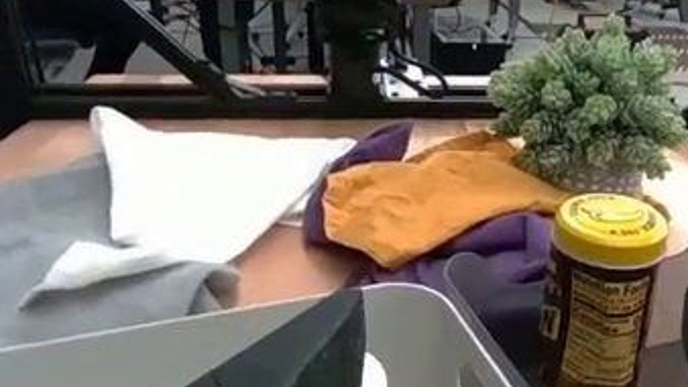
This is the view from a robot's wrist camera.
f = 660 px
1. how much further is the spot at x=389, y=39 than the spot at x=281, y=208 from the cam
24.6 cm
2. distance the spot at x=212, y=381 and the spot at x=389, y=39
71.4 cm
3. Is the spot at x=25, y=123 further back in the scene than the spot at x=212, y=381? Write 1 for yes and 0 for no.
1
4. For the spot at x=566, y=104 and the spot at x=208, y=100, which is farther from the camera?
the spot at x=208, y=100
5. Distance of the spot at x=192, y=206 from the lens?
51.5 cm
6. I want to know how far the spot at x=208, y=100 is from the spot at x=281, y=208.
32.1 cm
